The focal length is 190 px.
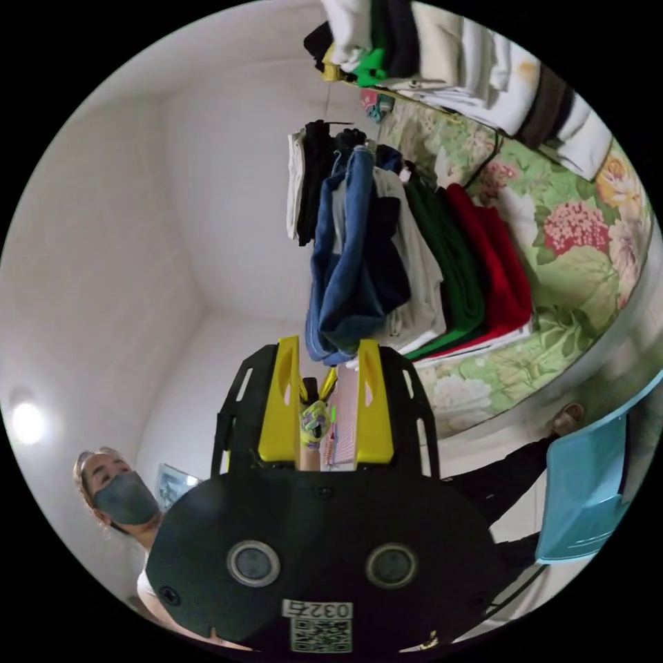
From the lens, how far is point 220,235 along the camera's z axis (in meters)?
1.721

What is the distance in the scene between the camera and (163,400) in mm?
1875

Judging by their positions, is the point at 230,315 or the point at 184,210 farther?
the point at 230,315

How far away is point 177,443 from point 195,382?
79.0cm

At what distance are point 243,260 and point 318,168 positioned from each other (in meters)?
1.921

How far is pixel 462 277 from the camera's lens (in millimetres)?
162

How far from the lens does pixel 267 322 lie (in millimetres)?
2705

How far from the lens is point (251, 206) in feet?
4.804

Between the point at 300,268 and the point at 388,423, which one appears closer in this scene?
the point at 388,423

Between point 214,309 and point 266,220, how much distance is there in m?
1.835

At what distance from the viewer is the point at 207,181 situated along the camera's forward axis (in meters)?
1.227

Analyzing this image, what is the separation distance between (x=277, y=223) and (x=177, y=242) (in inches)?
53.31

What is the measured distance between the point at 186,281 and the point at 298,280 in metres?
1.564

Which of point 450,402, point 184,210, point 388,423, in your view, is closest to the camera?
point 388,423

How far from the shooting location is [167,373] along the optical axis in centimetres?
208.9

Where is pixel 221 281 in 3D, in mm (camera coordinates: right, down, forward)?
(-1436, -742, 2259)

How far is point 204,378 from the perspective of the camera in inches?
83.42

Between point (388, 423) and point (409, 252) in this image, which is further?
point (409, 252)

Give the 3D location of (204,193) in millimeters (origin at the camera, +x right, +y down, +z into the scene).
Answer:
(-1206, -1376, 1324)

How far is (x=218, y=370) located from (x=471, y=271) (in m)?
2.609

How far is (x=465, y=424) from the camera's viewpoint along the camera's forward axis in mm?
278

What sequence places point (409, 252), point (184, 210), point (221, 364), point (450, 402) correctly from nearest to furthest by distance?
point (409, 252)
point (450, 402)
point (184, 210)
point (221, 364)

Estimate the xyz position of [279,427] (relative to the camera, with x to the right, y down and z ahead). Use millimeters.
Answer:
(-19, 33, 67)
